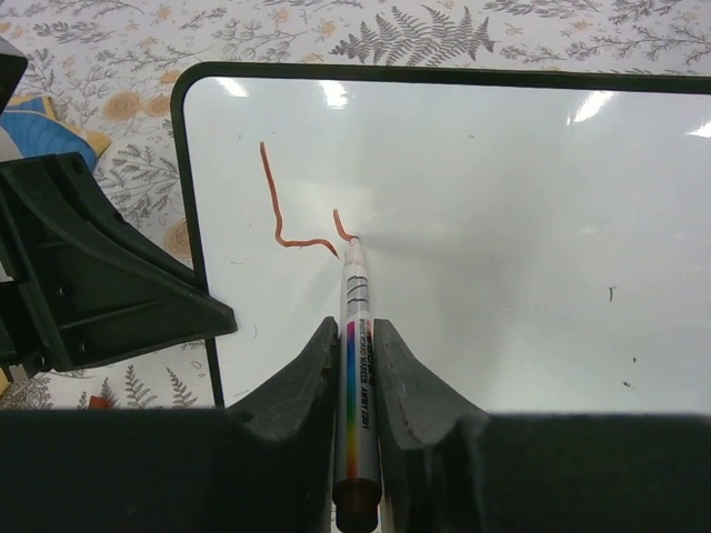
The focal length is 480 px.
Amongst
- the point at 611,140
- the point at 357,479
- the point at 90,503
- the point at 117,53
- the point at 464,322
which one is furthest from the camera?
the point at 117,53

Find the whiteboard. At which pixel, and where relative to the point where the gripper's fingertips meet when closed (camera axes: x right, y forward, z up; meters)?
(574, 245), offset (0.090, 0.048, 0.028)

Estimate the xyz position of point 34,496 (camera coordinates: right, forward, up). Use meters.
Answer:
(-0.021, 0.031, -0.015)

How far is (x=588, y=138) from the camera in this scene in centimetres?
17.8

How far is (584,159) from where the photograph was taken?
18.1 cm

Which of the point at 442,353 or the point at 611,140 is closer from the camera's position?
the point at 611,140

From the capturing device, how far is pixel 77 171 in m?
0.248

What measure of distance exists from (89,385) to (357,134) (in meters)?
0.285

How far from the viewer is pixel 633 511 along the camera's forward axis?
30 mm

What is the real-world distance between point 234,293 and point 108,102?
0.356 metres

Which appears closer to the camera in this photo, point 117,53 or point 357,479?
point 357,479

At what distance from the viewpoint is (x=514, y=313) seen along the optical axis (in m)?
0.215

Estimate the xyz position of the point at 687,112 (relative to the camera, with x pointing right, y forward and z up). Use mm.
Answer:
(119, 169, 55)

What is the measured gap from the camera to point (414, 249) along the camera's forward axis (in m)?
0.209

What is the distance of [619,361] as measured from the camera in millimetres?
216

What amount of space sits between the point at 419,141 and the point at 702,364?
0.161 meters

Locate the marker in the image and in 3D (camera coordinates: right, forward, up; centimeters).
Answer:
[354, 283], at (0.0, 16.7, -0.6)

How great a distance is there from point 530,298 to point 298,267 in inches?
4.15

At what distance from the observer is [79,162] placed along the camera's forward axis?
0.825 ft
